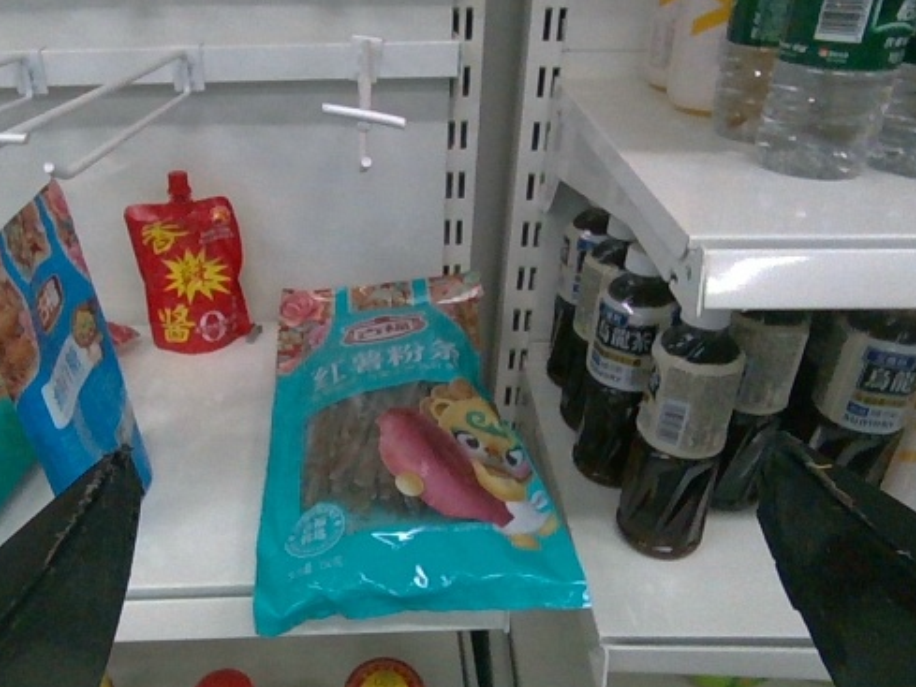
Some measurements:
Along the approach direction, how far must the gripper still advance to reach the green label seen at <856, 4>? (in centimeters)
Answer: 33.7cm
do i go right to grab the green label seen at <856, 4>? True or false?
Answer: True
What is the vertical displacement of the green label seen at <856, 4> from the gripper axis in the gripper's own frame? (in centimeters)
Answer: 1.1cm up
